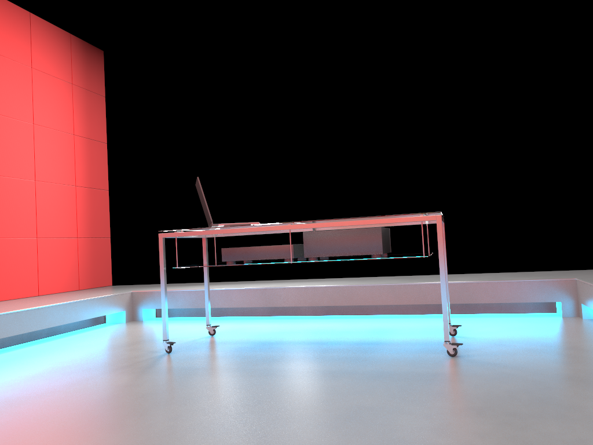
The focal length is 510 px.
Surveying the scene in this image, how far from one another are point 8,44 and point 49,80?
1.55 ft

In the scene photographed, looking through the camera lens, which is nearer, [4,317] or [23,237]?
[4,317]

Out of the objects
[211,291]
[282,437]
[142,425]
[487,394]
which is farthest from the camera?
[211,291]

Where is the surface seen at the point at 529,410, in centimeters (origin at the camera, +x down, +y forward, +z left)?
(60, 164, -74)

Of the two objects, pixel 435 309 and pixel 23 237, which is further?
pixel 23 237

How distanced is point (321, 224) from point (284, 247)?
0.32 metres

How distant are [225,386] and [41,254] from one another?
3090mm

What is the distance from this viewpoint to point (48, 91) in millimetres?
4689

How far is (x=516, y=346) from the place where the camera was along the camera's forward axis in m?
2.58

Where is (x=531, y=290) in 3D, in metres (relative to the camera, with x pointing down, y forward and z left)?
(0.46, 3.45, -1.58)

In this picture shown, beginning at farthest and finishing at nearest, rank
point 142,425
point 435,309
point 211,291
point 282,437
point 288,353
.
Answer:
point 211,291 → point 435,309 → point 288,353 → point 142,425 → point 282,437

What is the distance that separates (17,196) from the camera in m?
4.28

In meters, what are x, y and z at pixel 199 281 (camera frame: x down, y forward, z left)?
(0.59, 5.08, 0.96)

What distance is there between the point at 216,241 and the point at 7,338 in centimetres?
207

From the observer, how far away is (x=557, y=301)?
134 inches

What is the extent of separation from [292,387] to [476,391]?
27.5 inches

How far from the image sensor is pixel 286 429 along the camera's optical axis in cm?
159

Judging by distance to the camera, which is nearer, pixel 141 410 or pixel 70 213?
pixel 141 410

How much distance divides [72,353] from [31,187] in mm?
1998

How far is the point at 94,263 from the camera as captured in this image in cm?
513

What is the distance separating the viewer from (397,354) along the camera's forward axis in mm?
2550

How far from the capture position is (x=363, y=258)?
2.71m

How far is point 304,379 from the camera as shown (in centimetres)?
217
